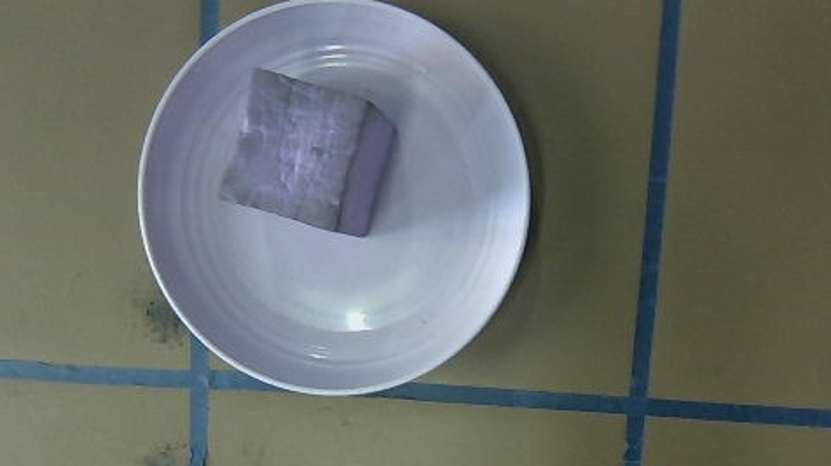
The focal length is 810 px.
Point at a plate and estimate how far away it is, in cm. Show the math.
Pixel: (315, 311)
Edge pixels: (138, 195), (528, 195)
Apparent size = 528 - 138 = 390 px
Actual size ≈ 19.8 cm
Distance = focal length · actual size / apparent size = 810 · 19.8 / 390 = 41.1 cm
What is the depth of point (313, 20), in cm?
40.4
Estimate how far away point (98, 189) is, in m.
0.44
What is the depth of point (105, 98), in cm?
43.2
